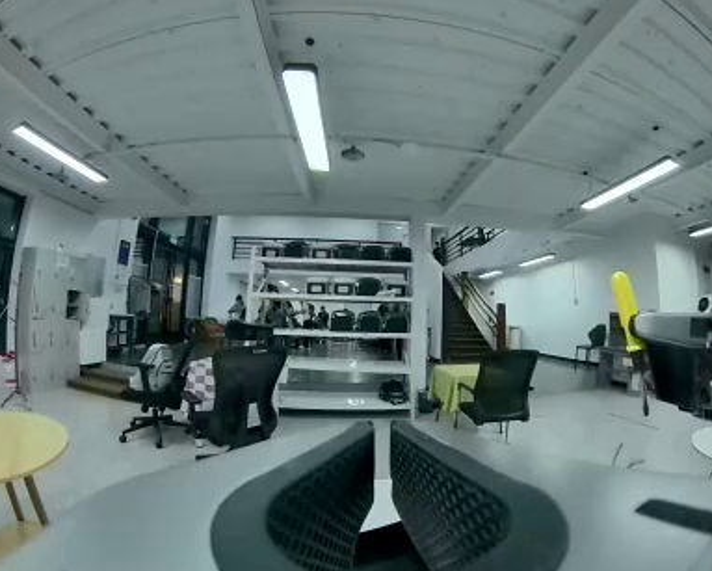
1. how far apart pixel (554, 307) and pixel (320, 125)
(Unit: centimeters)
About 564.9 cm
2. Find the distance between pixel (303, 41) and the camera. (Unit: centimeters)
About 145.1 cm
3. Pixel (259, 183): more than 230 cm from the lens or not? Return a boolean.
True
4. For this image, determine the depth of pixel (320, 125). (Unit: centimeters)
About 183.5 cm
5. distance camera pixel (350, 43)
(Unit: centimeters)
About 146.7 cm
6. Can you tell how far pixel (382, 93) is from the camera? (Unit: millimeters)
About 1914 mm
